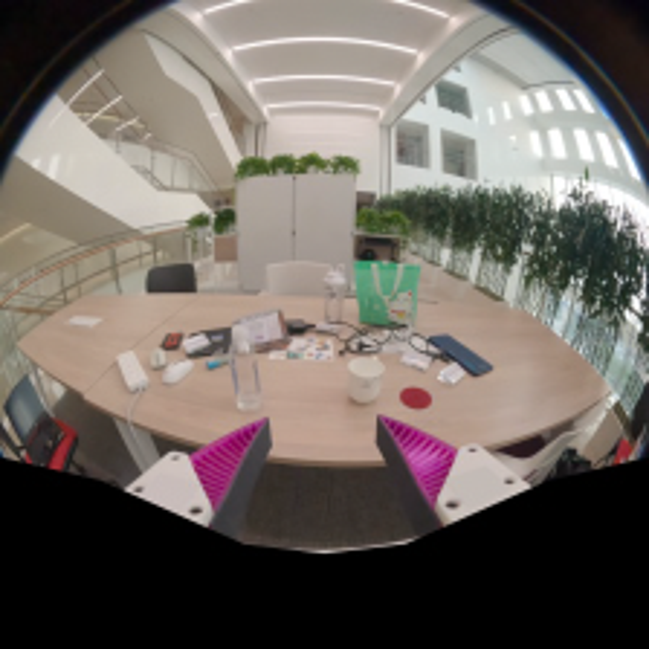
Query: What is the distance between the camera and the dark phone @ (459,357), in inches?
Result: 31.7 inches.
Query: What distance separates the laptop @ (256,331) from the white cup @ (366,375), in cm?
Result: 50.8 centimeters.
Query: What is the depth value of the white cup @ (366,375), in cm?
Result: 58.7 centimeters.
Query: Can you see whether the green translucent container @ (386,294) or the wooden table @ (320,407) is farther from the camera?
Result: The green translucent container.
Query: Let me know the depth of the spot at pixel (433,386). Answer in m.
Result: 0.681 meters.
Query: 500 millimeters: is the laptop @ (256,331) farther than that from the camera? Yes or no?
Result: Yes.
